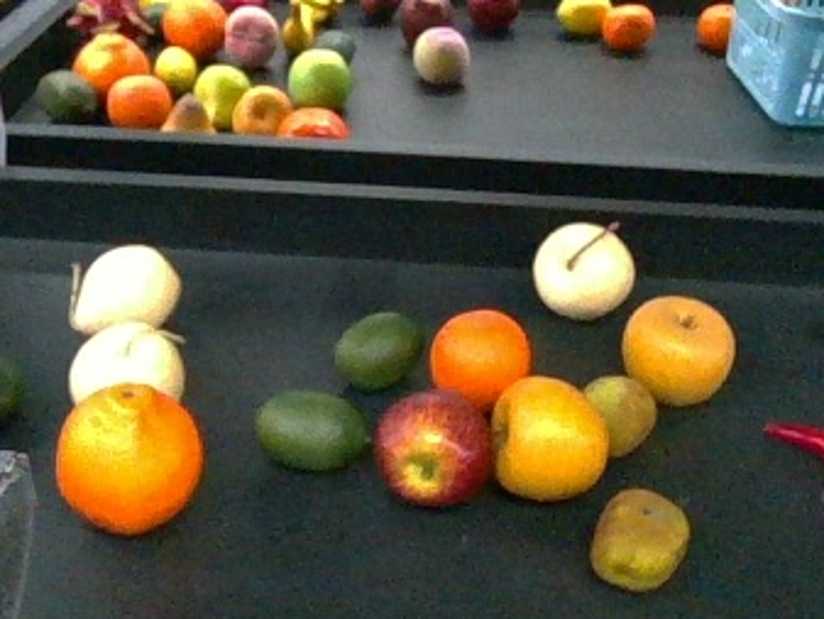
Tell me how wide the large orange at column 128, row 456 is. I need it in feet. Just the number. 0.3
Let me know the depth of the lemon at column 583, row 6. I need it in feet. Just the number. 5.8
